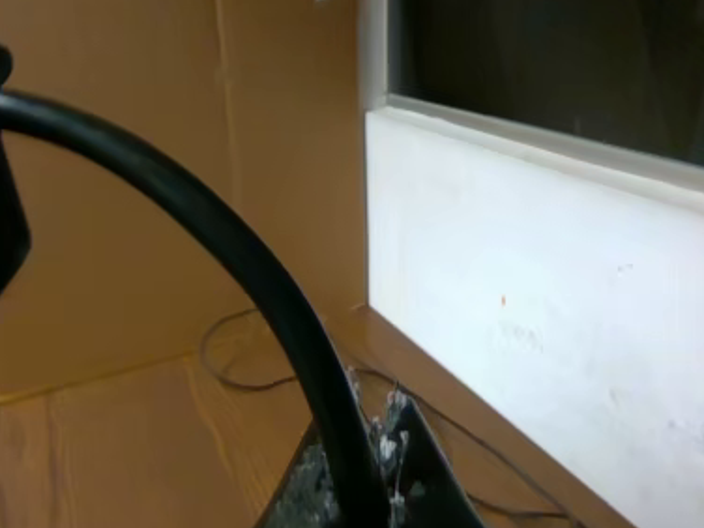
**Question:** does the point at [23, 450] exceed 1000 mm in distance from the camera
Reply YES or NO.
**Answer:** NO

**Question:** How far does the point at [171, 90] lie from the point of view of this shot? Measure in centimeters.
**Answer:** 84 cm

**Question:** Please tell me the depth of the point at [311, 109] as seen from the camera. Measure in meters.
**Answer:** 0.94 m

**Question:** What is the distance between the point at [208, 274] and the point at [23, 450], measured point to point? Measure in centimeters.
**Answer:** 34 cm

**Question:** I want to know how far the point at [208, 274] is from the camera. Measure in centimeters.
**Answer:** 96 cm

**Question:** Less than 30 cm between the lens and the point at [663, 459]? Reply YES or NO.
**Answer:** NO

